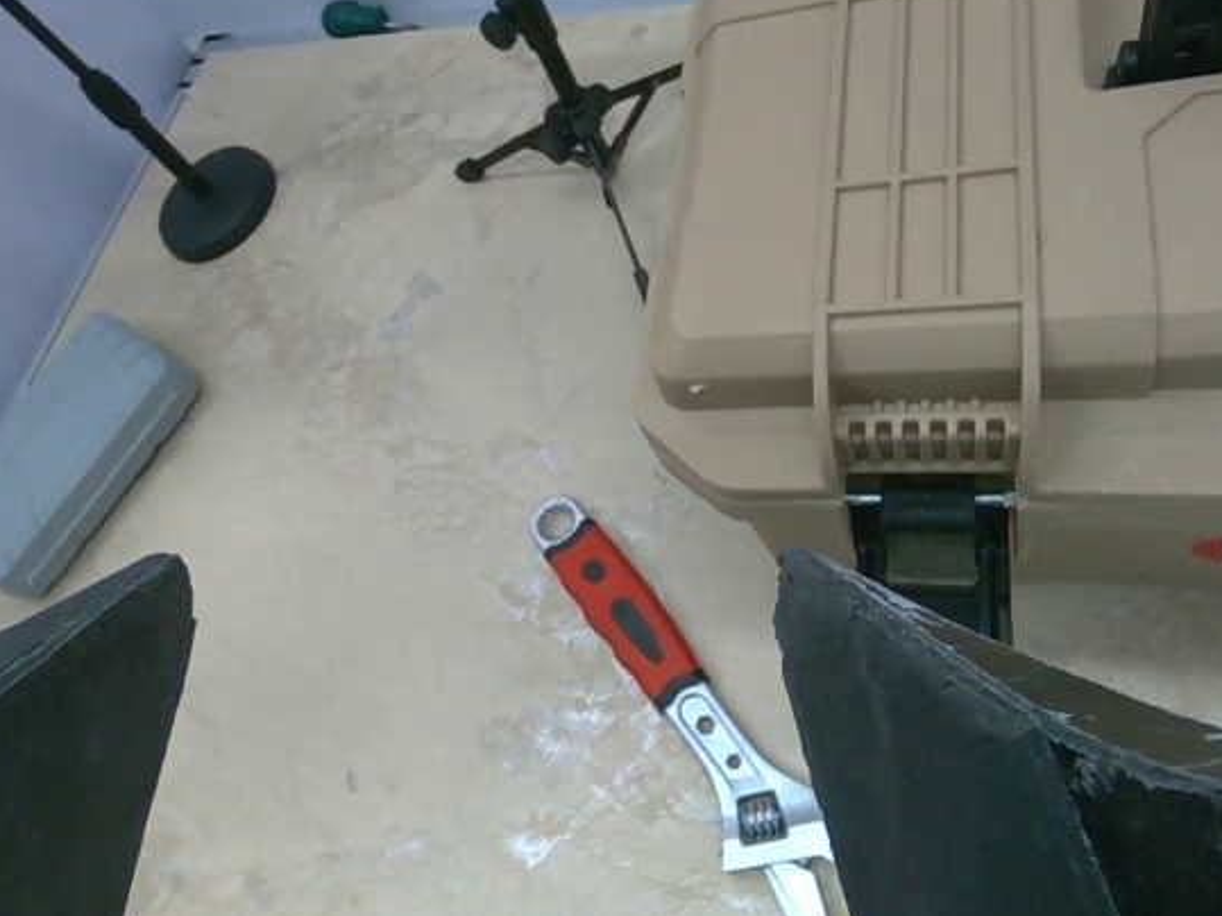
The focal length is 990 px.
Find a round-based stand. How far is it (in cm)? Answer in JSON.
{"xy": [209, 223], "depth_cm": 79.1}
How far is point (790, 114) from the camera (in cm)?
33.4
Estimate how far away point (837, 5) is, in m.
0.34
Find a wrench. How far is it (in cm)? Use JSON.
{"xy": [769, 824], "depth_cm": 42.9}
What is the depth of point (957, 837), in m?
0.09
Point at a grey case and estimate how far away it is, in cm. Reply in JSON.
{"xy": [82, 429], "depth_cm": 69.1}
